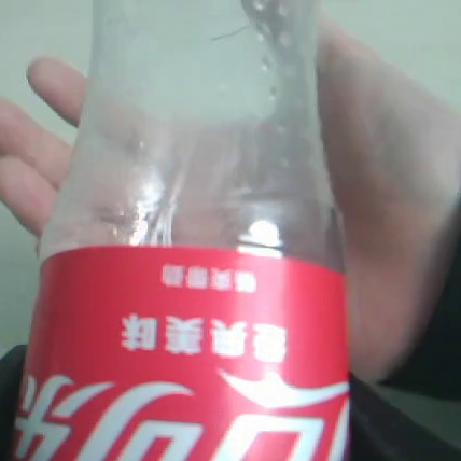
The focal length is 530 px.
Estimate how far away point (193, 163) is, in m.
0.092
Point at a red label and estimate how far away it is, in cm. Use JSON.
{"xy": [183, 393], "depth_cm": 7.3}
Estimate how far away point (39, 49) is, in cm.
38.4
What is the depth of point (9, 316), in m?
0.292
